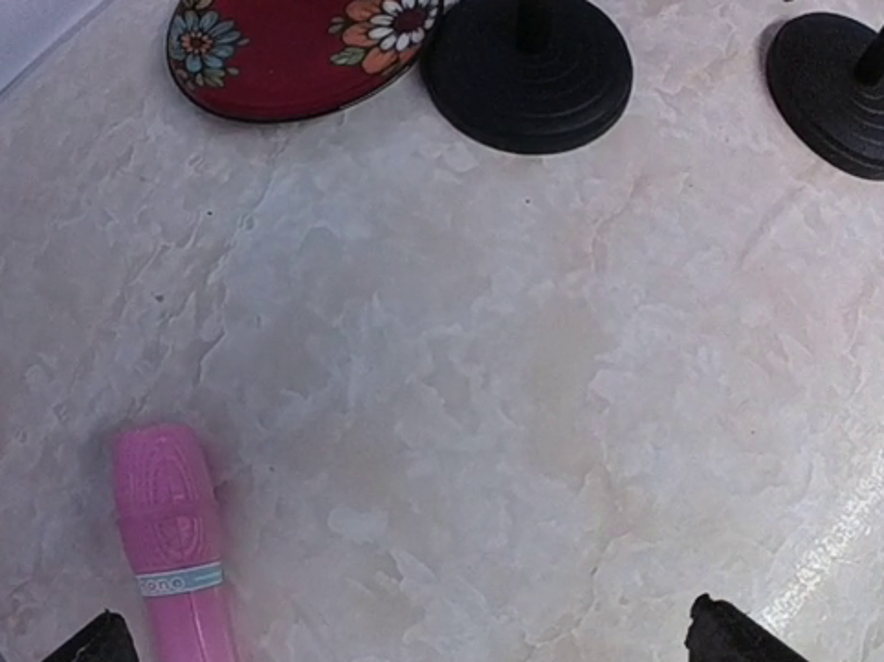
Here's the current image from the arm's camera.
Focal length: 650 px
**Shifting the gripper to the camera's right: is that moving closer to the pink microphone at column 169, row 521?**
no

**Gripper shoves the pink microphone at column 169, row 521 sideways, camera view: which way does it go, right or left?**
left

